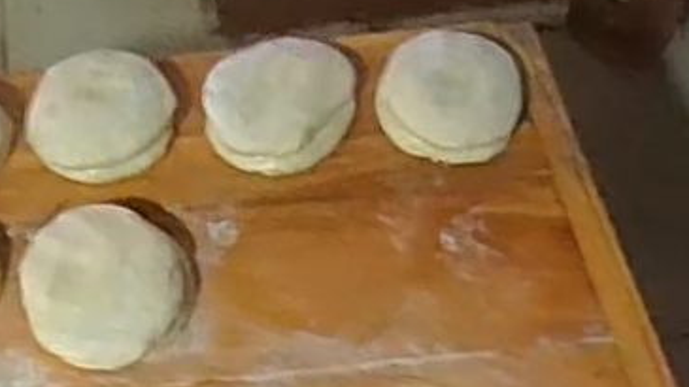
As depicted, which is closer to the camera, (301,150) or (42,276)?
(42,276)

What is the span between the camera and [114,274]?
2.262 feet

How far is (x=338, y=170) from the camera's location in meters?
0.789

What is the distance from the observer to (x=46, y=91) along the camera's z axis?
78.0 cm

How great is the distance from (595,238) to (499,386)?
0.129 meters

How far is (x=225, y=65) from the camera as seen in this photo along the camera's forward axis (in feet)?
2.704

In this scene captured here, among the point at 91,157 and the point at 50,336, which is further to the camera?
the point at 91,157

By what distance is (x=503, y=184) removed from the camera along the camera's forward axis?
2.584ft

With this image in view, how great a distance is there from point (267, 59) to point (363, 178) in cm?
11.2

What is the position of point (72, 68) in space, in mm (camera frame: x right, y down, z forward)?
(-185, -85, 793)

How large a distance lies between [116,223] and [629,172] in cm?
139.0

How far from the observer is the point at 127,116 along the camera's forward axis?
30.71 inches

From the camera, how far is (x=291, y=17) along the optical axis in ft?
6.649

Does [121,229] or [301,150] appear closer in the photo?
[121,229]

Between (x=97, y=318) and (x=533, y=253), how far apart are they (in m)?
0.278

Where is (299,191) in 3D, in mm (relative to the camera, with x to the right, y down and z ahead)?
(-30, -1, 780)

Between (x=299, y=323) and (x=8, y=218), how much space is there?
0.671 ft

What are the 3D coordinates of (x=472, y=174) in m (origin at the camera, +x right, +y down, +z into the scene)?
(0.086, -0.013, 0.791)

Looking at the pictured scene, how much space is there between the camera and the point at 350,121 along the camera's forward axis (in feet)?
2.641

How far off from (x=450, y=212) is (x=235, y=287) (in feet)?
0.496

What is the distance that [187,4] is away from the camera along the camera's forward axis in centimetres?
214.1
